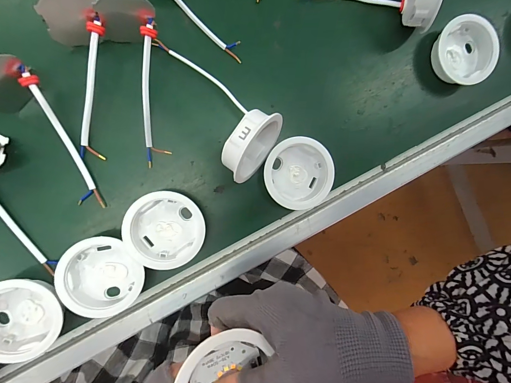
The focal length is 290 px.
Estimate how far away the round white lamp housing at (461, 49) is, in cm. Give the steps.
Edges: (465, 13), (465, 86)
Physical size: about 8.2 cm
Size in the image = 86 - 13 = 73 px
Distance from the camera = focal length * physical size / size in the image = 290 * 8.2 / 73 = 32.6 cm
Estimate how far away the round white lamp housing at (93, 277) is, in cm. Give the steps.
Edges: (53, 277), (144, 277)
Physical size: about 8.5 cm
Size in the image = 144 - 53 = 91 px
Distance from the camera = focal length * physical size / size in the image = 290 * 8.5 / 91 = 27.1 cm
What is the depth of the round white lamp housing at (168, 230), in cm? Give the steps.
Edges: (121, 230), (206, 230)
Physical size: about 8.3 cm
Size in the image = 206 - 121 = 85 px
Distance from the camera = focal length * physical size / size in the image = 290 * 8.3 / 85 = 28.3 cm
